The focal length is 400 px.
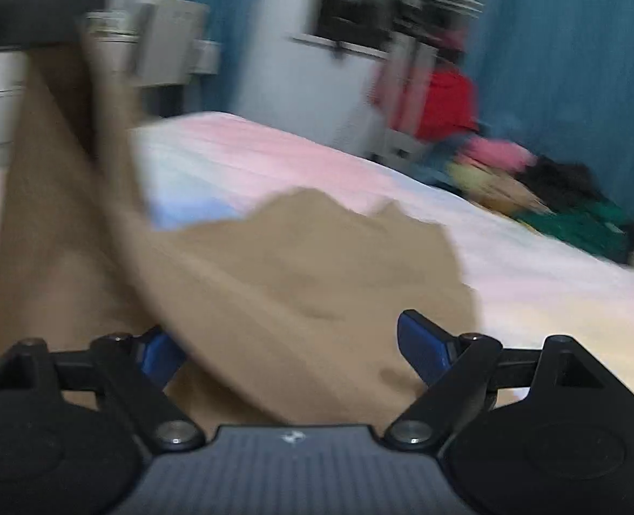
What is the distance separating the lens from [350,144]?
6.000 ft

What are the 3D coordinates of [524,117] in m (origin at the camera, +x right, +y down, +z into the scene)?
(0.852, -0.548, 1.402)

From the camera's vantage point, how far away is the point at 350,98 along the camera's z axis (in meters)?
1.75

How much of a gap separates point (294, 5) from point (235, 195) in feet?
5.34

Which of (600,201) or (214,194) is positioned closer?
(214,194)

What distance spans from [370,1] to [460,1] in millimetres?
446

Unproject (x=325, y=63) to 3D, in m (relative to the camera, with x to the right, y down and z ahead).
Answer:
(0.048, -0.915, 1.742)

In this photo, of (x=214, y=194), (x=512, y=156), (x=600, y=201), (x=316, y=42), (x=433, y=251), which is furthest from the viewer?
(x=316, y=42)

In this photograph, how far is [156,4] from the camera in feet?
3.68

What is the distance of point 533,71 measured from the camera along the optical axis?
4.289 ft

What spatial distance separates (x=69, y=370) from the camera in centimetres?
7.6

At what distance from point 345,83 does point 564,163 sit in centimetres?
103.7

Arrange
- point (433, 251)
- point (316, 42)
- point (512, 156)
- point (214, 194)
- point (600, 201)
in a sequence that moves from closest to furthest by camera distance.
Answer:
point (433, 251) < point (214, 194) < point (600, 201) < point (512, 156) < point (316, 42)

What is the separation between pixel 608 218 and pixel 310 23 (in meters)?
1.55

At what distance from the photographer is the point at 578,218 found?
1.09 metres

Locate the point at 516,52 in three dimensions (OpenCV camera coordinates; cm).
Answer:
(81.0, -79.3, 130.2)

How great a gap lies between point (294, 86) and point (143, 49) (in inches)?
32.59

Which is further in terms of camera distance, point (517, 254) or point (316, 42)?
point (316, 42)

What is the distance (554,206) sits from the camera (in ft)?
3.83

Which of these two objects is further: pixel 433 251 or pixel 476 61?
pixel 476 61

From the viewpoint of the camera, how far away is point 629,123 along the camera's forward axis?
122.0cm

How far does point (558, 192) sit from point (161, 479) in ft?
4.68

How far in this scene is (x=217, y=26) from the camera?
1769mm
